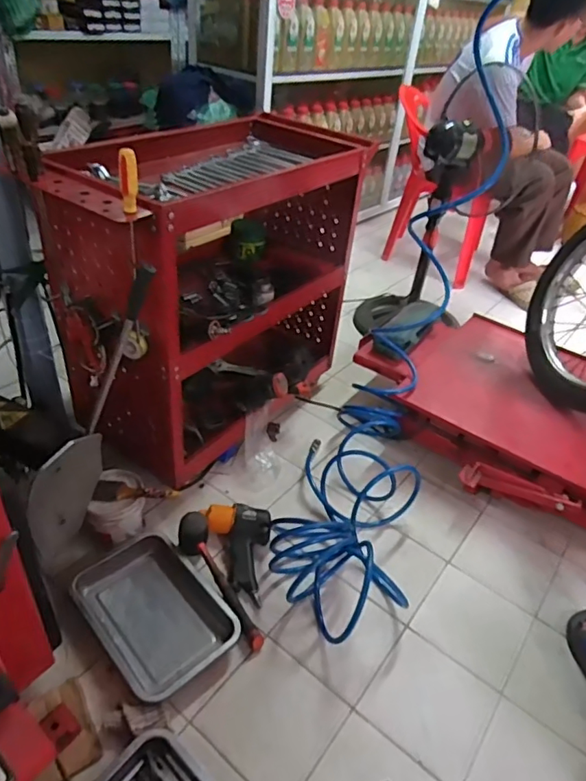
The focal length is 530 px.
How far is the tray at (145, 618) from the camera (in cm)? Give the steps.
Edges: (114, 551), (199, 673)
True size parallel to the image plane ≈ 28.1 cm
Size in the image = √((199 − 114)² + (673 − 551)²) = 149 px
Distance from the camera = focal length × true size / size in the image = 530 × 28.1 / 149 = 100.0 cm
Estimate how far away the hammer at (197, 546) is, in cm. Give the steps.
Edges: (186, 513), (252, 653)
True size parallel to the image plane ≈ 30.0 cm
Size in the image = √((252 − 186)² + (653 − 513)²) = 155 px
Distance from the camera = focal length × true size / size in the image = 530 × 30.0 / 155 = 102.6 cm
